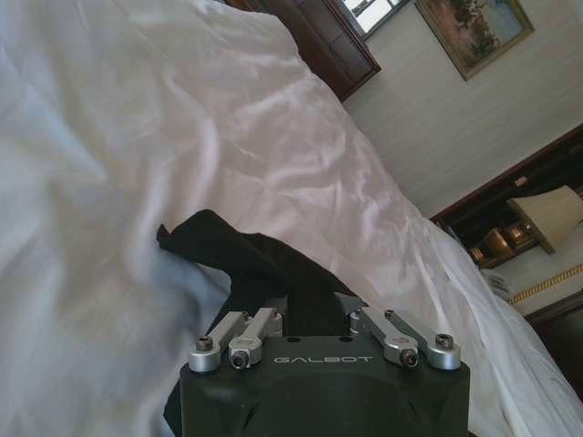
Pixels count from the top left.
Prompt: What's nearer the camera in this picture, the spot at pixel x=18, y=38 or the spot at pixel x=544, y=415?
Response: The spot at pixel x=18, y=38.

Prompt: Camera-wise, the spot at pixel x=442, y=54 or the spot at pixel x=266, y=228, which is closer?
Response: The spot at pixel x=266, y=228.

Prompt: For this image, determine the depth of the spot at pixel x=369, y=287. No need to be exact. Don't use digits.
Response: Fifty-two centimetres.

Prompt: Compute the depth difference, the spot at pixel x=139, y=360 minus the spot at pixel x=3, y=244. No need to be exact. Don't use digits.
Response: Three centimetres.

